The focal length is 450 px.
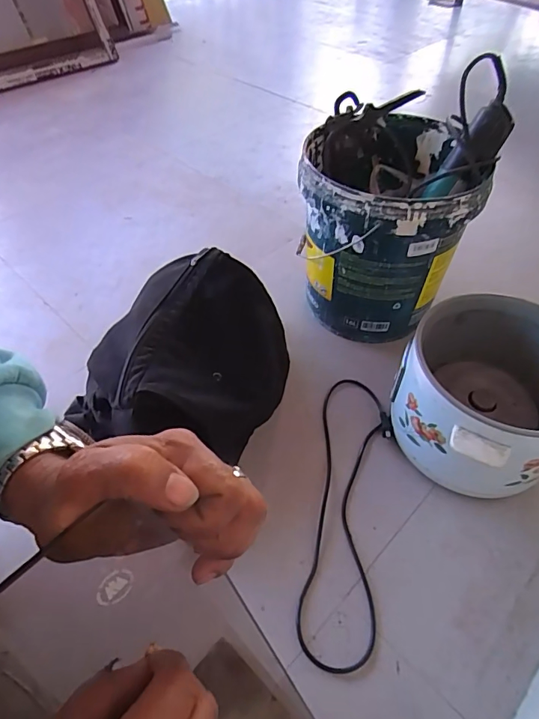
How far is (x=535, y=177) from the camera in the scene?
122.0 centimetres

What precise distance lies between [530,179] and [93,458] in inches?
54.03

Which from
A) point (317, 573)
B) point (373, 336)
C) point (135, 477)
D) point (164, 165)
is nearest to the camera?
point (135, 477)

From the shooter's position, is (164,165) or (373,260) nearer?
(373,260)

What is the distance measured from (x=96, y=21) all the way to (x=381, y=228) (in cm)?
181.6

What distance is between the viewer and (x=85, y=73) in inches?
72.08

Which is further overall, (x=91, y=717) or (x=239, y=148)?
(x=239, y=148)

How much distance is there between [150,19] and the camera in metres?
2.01

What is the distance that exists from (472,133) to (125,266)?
74.3 cm

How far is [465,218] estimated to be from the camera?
654 mm

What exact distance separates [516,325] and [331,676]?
0.53 metres

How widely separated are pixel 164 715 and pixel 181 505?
0.09 m

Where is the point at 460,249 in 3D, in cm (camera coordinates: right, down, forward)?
(42.5, -24.5, 99.8)

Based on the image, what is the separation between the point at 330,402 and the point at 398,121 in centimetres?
50.9

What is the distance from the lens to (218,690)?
0.52 m

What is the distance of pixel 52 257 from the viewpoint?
1068mm

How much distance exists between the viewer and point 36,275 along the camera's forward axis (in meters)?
1.01

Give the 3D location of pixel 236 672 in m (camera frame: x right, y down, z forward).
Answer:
(-0.039, 0.368, 0.528)

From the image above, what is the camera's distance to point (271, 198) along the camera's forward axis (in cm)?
120.7

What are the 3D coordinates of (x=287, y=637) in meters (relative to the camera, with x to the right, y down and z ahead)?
(0.022, 0.345, 0.558)

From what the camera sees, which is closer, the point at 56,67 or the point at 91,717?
the point at 91,717

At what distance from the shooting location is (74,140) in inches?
59.14

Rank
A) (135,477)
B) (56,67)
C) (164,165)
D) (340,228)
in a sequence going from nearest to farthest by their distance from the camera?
(135,477)
(340,228)
(164,165)
(56,67)
